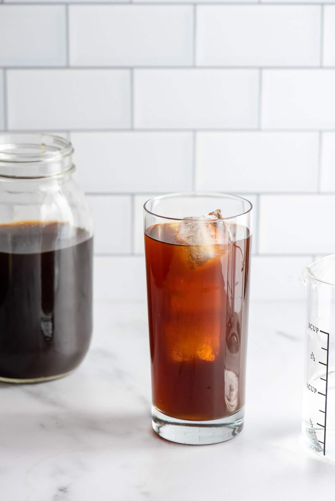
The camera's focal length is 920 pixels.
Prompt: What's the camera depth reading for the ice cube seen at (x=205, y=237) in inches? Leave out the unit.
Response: 21.3

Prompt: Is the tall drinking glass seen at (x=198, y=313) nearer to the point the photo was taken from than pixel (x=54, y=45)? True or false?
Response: True.

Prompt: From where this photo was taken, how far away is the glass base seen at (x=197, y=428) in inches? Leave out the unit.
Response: 22.6

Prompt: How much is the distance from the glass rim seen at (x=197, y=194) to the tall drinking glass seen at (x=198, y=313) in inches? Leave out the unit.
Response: 3.6

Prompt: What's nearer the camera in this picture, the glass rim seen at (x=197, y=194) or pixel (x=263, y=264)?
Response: glass rim seen at (x=197, y=194)

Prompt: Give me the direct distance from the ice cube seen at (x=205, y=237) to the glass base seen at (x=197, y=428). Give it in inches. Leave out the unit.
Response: 4.9

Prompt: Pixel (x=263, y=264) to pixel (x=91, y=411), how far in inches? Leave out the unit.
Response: 11.0

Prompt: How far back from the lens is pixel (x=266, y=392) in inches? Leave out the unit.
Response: 25.3

